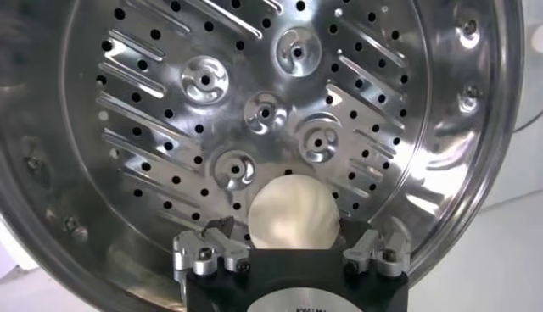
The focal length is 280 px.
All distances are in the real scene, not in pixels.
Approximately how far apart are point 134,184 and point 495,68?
0.863 feet

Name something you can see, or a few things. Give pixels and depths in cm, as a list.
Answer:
- baozi [293, 214]: 23.3 cm

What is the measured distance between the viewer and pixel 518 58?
16.3 cm

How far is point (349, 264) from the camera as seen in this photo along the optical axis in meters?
0.146

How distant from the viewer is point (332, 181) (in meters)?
0.246

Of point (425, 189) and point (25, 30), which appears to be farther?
point (425, 189)

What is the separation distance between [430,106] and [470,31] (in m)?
0.066

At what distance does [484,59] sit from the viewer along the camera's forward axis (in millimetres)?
178

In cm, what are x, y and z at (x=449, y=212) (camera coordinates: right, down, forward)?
(12.0, 3.6, 19.1)

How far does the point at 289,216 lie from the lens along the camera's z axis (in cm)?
23.2

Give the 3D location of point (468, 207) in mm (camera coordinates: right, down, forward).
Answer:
(128, 32, 184)

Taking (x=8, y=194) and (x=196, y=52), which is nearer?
(x=8, y=194)

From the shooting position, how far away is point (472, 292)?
1.494 ft

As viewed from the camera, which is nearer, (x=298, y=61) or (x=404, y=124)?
(x=298, y=61)

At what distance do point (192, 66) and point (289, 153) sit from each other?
10.0 cm

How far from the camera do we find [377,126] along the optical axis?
23.9cm

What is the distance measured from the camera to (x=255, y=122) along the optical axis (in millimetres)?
221
